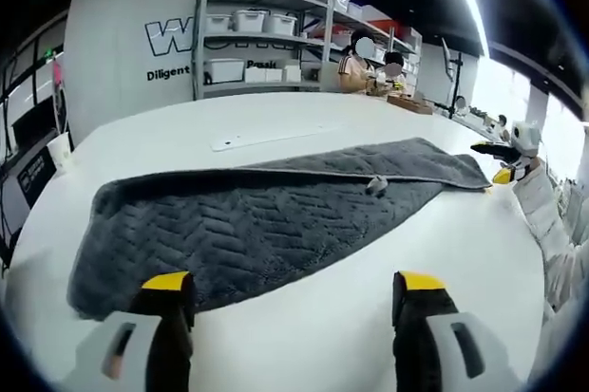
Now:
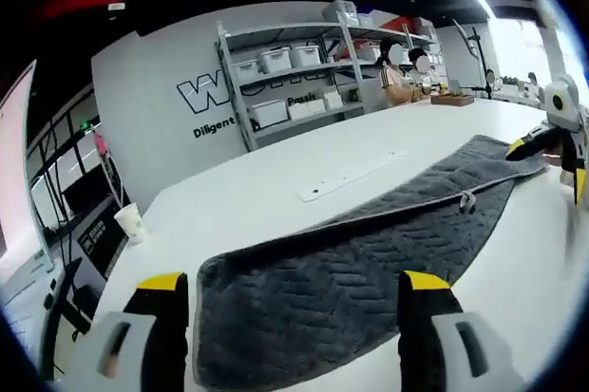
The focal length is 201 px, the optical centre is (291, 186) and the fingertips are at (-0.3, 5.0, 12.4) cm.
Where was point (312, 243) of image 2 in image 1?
[196, 184]
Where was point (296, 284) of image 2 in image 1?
[168, 220]
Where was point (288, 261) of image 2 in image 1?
[170, 198]
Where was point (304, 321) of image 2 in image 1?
[162, 257]
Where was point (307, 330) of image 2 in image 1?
[161, 267]
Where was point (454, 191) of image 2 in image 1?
[366, 171]
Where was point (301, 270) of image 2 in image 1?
[178, 209]
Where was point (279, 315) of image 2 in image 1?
[144, 247]
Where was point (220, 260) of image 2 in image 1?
[114, 186]
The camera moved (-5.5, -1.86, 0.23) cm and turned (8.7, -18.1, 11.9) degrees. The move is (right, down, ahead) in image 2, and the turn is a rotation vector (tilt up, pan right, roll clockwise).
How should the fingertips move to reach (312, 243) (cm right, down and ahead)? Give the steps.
Same point in image 1: (196, 184)
Lens distortion: too large to triangulate
Estimated depth: about 21.6 cm
Right of the camera: about 2.3 cm
Down from the camera: about 6.3 cm
Offset = (right, down, depth) - fingertips = (2.3, 6.3, 21.6) - (-0.3, 5.0, 12.4) = (2.6, 1.3, 9.2) cm
Between the fingers? no
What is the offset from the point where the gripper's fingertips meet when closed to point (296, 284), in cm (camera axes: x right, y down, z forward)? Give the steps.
Same point in image 1: (168, 220)
Lens distortion: too large to triangulate
Estimated depth: about 18.0 cm
Right of the camera: about 0.5 cm
Down from the camera: about 9.5 cm
Offset = (right, down, depth) - fingertips = (0.5, 9.5, 18.0) - (-0.3, 5.0, 12.4) = (0.8, 4.5, 5.6) cm
Between the fingers? no
